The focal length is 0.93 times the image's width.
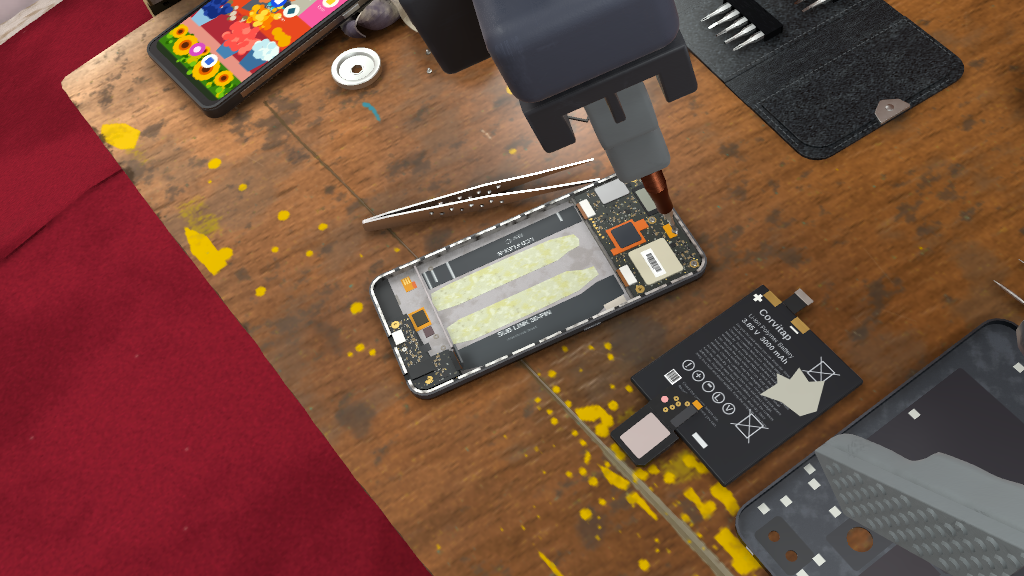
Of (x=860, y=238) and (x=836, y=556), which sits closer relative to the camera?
(x=836, y=556)

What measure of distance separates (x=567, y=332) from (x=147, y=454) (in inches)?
40.23

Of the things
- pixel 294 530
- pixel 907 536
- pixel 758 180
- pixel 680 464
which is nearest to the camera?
pixel 907 536

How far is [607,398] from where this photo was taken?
431 mm

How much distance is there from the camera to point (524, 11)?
9.27 inches

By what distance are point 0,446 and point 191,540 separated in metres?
0.34

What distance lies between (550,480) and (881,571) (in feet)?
0.45

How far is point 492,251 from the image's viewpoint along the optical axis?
477mm

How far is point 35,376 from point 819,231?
126.1 cm

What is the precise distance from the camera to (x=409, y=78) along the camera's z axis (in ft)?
1.81

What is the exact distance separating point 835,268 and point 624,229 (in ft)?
0.33

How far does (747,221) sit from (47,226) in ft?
4.50

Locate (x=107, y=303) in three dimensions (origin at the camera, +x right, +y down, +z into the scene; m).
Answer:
(-0.609, 0.023, 1.441)

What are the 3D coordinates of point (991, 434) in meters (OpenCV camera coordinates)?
(0.200, 0.061, 0.399)

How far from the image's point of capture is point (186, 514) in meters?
1.25

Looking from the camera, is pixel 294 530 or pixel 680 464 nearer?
pixel 680 464

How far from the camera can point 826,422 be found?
412 mm

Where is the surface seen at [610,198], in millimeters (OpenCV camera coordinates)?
(50, -45, 481)

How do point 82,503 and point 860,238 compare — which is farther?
point 82,503

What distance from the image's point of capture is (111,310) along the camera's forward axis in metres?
1.43

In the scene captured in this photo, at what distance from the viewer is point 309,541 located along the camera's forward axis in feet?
3.96

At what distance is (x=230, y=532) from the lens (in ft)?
4.02

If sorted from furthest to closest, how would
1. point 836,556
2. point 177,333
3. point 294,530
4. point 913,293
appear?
1. point 177,333
2. point 294,530
3. point 913,293
4. point 836,556
